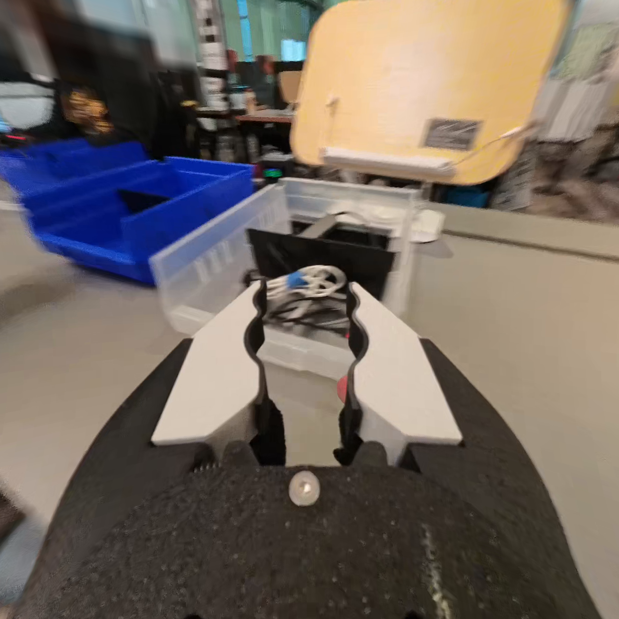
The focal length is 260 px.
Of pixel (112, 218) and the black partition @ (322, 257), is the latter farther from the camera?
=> Nope.
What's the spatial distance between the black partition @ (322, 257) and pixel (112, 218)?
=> 40.7 centimetres.
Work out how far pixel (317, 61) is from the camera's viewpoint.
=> 43.3 centimetres.
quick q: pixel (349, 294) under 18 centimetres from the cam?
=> Yep.
